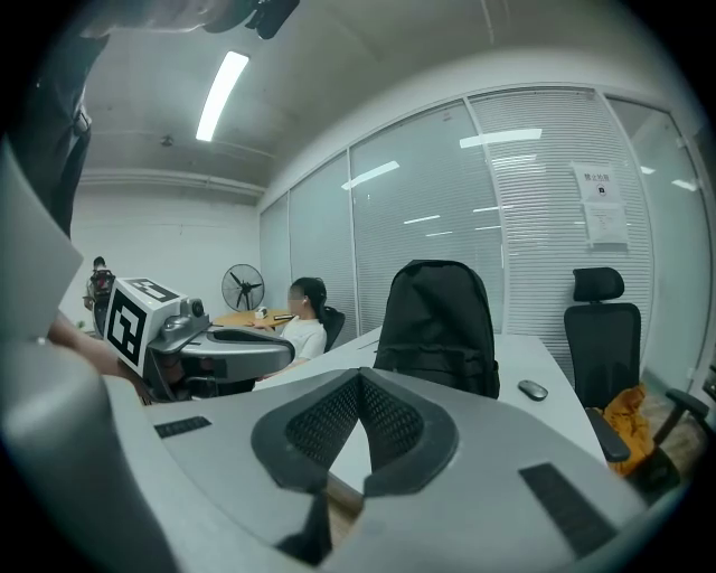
lens-to-pixel (x=217, y=238) distance - 222 centimeters.
the backpack near (x=437, y=326) camera distance - 36 centimeters.
pixel (x=217, y=238) ↔ the backpack near (x=437, y=326) distance - 320 centimeters.
pixel (x=349, y=351) depth - 80 centimeters.
depth of pixel (x=304, y=182) - 178 centimeters.
depth of pixel (x=416, y=364) - 36 centimeters.
